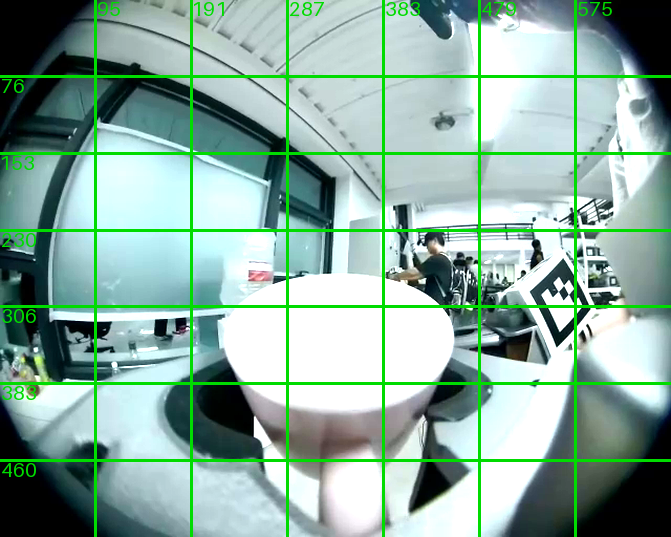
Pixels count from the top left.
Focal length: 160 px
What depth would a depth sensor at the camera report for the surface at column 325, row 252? About 6.6 ft.
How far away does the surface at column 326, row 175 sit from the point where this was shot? About 6.7 ft.
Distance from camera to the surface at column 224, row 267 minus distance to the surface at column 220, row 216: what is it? About -1.2 ft.
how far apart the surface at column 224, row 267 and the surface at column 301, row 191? About 4.9 ft.
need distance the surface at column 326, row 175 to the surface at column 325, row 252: About 3.6 ft.
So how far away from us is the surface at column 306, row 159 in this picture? About 5.6 ft.
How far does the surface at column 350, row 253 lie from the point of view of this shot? About 6.1 ft.
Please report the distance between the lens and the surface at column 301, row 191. About 6.0 ft.
